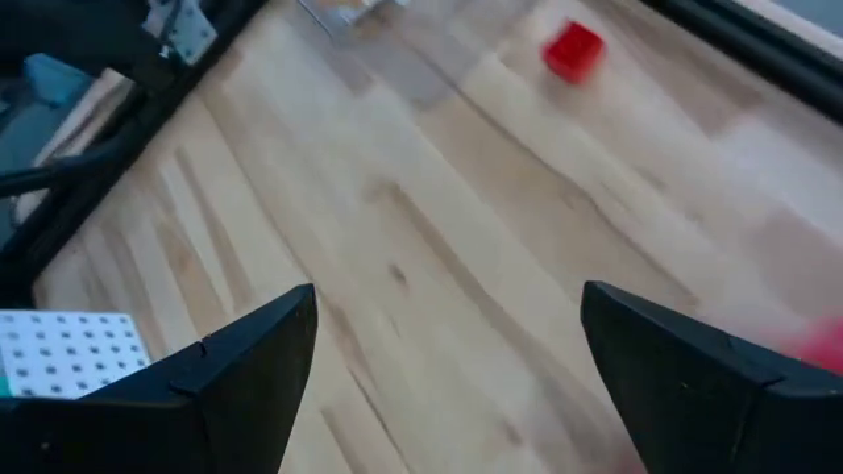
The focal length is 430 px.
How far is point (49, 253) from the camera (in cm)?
58.1
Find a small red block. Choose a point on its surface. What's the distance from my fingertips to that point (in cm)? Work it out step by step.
Where the fingertips would meet: pixel (459, 309), depth ~ 10.9 cm
Small red block: pixel (572, 53), depth ~ 30.6 cm
Ahead = object depth - fingertip depth = 30.6 - 10.9 = 19.7 cm
Right of the fingertips ~ 10.0 cm
Down from the fingertips ~ -15.0 cm
Straight-line distance = sqrt(ahead**2 + right**2 + down**2) = sqrt(19.7**2 + 10.0**2 + (-15.0)**2) = 26.7 cm
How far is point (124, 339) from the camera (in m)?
0.46
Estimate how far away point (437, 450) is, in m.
0.31
